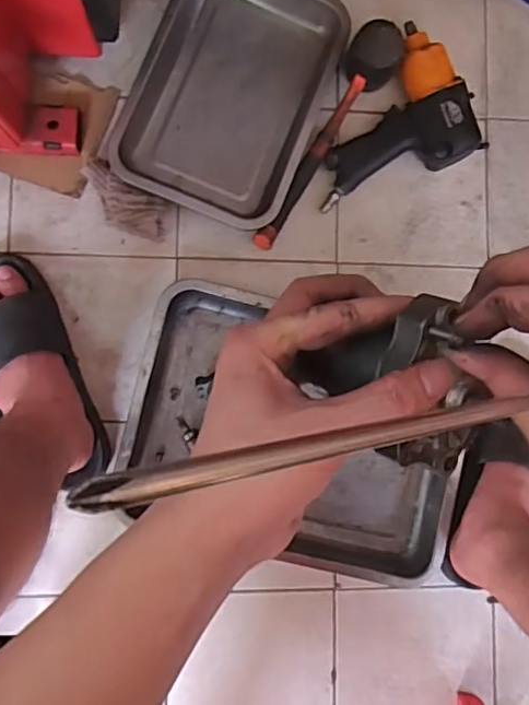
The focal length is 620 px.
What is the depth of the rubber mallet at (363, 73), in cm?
75.3
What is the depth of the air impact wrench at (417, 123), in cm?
77.7
